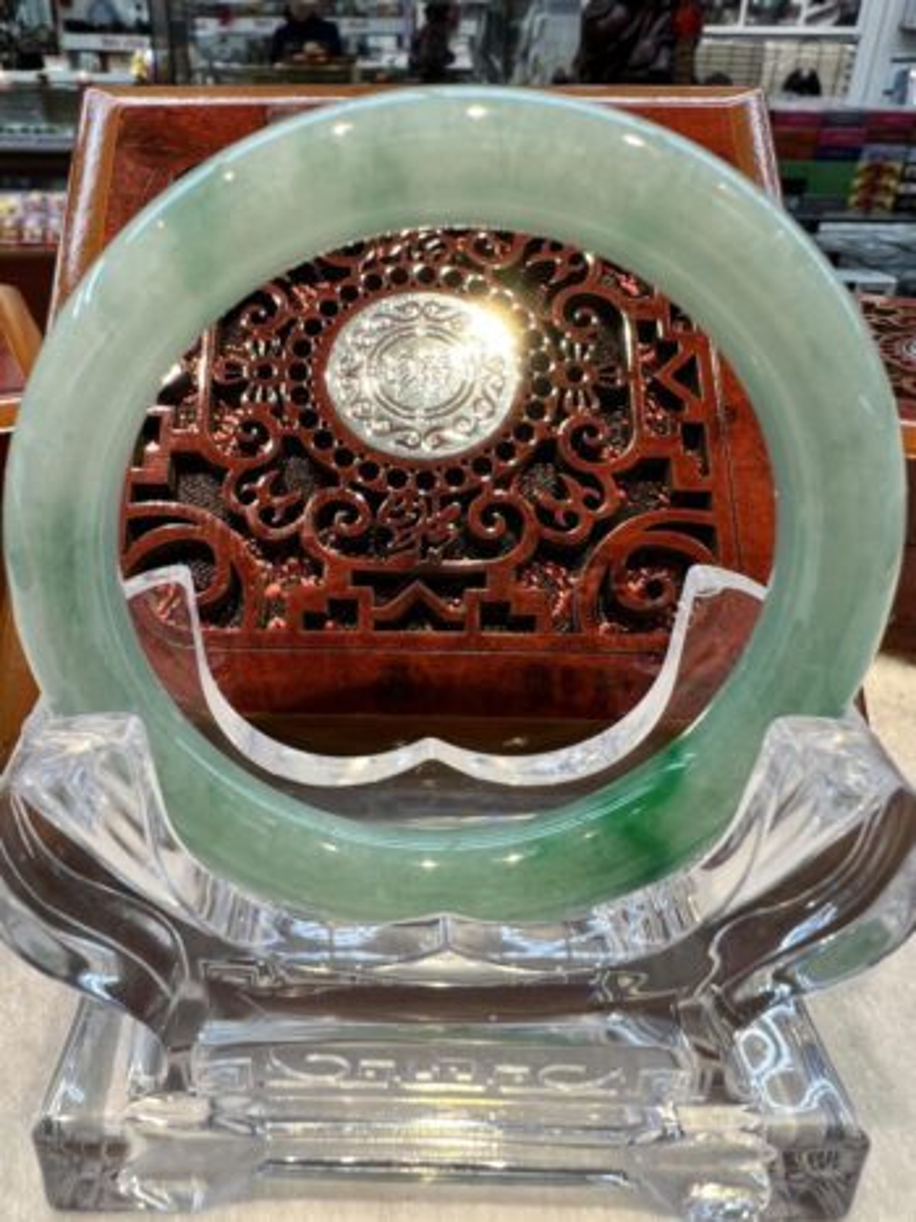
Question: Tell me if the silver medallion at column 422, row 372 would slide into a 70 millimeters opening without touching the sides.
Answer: Yes

